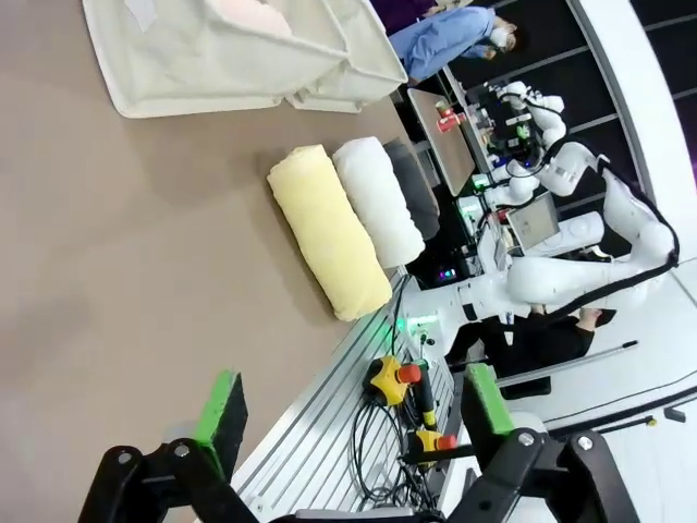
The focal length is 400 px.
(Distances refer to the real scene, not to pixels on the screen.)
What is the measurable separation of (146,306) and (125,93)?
7.64 inches

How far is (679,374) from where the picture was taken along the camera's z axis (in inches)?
81.22

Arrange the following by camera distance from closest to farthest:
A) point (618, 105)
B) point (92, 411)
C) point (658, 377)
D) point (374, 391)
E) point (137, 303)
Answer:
point (92, 411) < point (137, 303) < point (374, 391) < point (658, 377) < point (618, 105)

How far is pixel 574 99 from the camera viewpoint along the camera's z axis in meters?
3.595

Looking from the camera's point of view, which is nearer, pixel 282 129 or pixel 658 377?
pixel 282 129

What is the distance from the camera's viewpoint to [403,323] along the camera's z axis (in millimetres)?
985

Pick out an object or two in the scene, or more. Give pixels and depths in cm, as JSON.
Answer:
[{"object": "yellow towel", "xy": [327, 232], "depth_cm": 45.0}]

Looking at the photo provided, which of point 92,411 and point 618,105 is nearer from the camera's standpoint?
point 92,411

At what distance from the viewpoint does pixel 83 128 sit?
26.1 cm

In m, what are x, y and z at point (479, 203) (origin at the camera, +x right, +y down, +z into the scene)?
(0.707, -0.347, 2.029)

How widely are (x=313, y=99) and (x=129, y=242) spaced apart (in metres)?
0.408

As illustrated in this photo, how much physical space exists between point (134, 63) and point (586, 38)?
4.740 meters

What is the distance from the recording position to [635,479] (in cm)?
164.3

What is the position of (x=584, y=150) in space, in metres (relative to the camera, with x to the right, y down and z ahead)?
(0.664, -0.328, 0.942)

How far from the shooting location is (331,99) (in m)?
0.624

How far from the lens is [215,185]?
1.257 ft

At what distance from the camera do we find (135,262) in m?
0.281

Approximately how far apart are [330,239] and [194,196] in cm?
16.3
